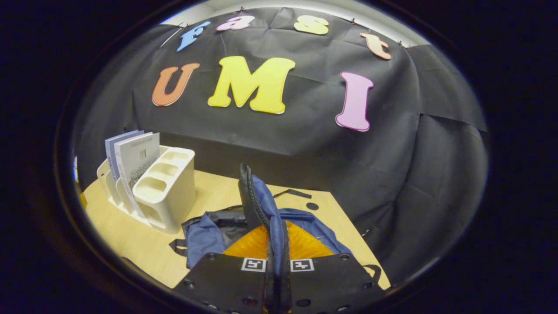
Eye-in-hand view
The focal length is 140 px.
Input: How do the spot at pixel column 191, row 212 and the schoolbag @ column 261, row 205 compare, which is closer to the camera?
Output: The schoolbag @ column 261, row 205 is nearer.
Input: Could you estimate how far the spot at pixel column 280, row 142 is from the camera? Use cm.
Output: Its depth is about 57.7 cm.
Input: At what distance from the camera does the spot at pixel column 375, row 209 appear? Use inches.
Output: 23.3 in, roughly.
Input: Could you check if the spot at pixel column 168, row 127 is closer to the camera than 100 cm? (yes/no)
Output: Yes
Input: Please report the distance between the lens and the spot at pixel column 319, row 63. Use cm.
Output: Maybe 47.9 cm.
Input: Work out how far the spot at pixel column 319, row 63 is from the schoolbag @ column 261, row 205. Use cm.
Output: Estimated: 69.9 cm.
